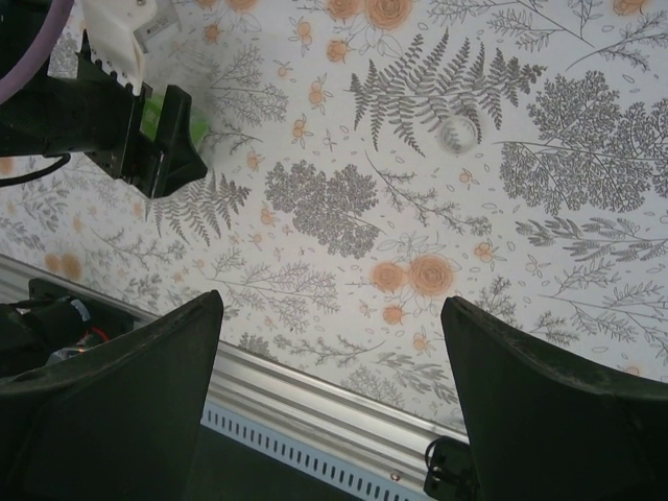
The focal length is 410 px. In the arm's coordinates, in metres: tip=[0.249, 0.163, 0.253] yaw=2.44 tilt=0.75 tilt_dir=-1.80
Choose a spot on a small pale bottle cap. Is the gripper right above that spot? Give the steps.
Small pale bottle cap: at (456, 133)
Where the gripper would land: (441, 218)
Gap right in the picture: about 0.008 m
Gap up in the picture: about 0.074 m
Picture right, in the arm's axes = (cos(yaw), sin(yaw)) = (cos(2.44), sin(2.44)) = (-0.764, 0.645)
Picture up, in the arm's axes = (-sin(yaw), cos(yaw)) = (-0.645, -0.764)
Move = gap right * picture right + gap up * picture up = 0.008 * (-0.764, 0.645) + 0.074 * (-0.645, -0.764) = (-0.054, -0.051) m
Goal = tip + move = (0.249, 0.163) + (-0.054, -0.051) = (0.195, 0.112) m
Length of the move = sqrt((-0.054)^2 + (-0.051)^2) = 0.074 m
Lined up (within 0.02 m)? 0.074 >= 0.02, so no
